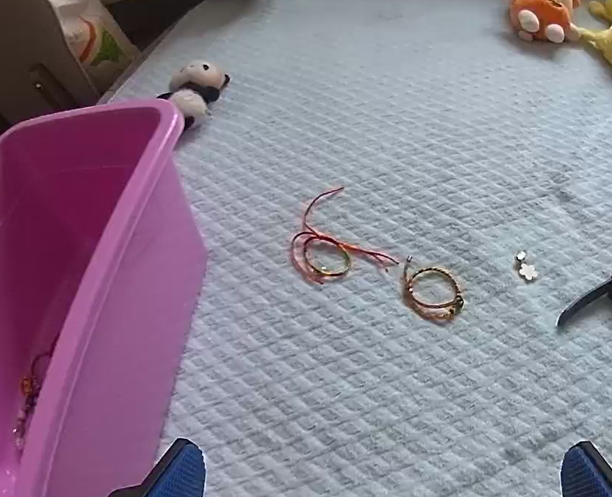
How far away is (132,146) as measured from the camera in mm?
393

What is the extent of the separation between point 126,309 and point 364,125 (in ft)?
1.277

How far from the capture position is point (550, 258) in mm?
424

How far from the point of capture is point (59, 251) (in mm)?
499

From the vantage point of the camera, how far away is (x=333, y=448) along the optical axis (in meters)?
0.353

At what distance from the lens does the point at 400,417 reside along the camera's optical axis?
0.358 m

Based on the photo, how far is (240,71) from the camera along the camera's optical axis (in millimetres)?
693

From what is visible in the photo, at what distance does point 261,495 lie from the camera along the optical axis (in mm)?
339

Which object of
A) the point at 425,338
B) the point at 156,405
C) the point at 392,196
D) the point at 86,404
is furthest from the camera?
the point at 392,196

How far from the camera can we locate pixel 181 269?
1.334 feet

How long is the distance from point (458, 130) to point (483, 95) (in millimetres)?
96

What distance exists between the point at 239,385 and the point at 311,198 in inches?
8.75

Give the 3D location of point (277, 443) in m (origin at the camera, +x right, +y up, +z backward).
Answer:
(-0.029, -0.166, -0.363)

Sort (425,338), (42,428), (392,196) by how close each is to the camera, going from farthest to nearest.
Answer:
(392,196), (425,338), (42,428)

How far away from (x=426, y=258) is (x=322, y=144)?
21.0 cm

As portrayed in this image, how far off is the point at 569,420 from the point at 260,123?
516 mm

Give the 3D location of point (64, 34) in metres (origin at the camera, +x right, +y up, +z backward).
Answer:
(-0.445, 0.394, -0.662)

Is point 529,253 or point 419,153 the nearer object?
point 529,253

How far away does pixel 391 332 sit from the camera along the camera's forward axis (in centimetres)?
40.6

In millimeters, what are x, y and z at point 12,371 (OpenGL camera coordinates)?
(-342, -120, -423)

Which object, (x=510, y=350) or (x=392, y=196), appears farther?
(x=392, y=196)

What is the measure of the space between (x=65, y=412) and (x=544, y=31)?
0.827 metres

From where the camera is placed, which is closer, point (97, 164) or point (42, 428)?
point (42, 428)
